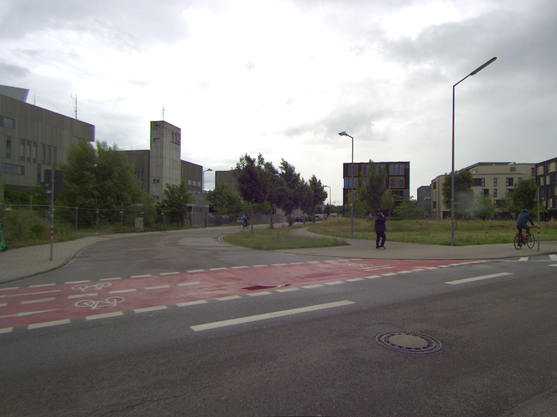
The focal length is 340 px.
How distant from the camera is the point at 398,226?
114ft

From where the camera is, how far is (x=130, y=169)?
36063mm

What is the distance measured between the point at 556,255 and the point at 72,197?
119 feet

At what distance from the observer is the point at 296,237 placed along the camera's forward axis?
1945 centimetres

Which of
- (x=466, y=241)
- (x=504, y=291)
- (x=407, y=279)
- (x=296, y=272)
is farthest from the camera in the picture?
(x=466, y=241)

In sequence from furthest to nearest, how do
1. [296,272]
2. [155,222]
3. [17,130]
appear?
[17,130] > [155,222] > [296,272]

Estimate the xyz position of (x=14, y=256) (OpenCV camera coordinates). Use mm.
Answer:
(-9529, 1693, 13132)

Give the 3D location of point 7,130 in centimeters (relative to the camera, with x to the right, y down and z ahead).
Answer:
(-5236, -1453, 7045)

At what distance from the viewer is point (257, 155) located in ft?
94.0

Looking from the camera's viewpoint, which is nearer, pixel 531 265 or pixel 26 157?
pixel 531 265

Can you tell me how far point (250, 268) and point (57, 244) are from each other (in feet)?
41.6

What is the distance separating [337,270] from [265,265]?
2357 millimetres

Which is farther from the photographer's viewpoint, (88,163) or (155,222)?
(155,222)

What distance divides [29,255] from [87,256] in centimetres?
243

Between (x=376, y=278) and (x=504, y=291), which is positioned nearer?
(x=504, y=291)

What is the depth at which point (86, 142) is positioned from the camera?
110 feet

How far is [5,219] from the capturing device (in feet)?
61.6

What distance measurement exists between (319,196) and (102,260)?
5697 centimetres

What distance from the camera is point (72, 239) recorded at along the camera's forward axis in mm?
20622

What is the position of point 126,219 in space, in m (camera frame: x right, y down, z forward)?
(-14.38, 1.01, 33.72)

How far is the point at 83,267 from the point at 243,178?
59.2 feet

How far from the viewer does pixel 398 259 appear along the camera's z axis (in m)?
12.1

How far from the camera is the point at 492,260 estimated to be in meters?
11.4
